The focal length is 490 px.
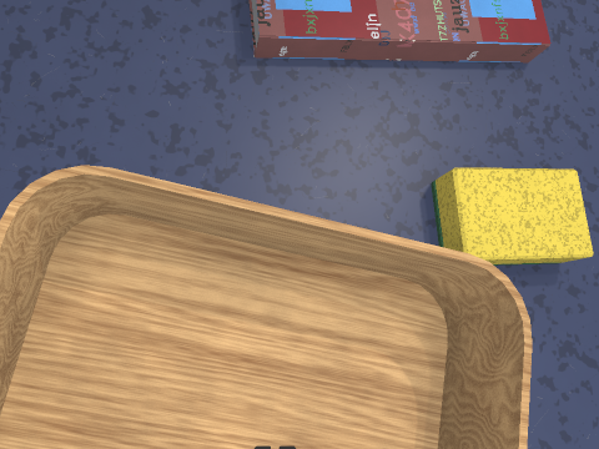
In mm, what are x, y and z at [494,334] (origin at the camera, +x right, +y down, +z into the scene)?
(121, 69, 310)

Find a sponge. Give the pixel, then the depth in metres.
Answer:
(512,215), 0.362 metres

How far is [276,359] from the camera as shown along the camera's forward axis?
331mm

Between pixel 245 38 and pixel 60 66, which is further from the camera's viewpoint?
pixel 245 38

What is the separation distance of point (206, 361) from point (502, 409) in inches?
7.16

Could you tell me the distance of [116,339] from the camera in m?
0.310

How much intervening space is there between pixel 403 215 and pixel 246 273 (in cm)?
13.1

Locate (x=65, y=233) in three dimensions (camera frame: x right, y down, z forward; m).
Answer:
(-0.155, 0.006, 0.316)

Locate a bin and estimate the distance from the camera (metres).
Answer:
(225, 331), 0.327 metres

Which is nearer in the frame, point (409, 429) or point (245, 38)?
point (409, 429)

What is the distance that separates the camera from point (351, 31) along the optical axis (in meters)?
0.374

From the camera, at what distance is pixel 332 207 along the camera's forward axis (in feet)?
1.209

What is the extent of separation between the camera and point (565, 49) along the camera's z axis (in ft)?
1.497

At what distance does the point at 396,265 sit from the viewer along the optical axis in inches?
12.88

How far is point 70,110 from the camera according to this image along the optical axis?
0.339 metres

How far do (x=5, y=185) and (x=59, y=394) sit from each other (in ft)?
0.465

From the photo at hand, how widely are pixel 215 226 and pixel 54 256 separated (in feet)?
0.353

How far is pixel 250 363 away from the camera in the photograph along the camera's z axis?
0.326 meters

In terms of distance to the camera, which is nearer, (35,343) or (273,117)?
(35,343)
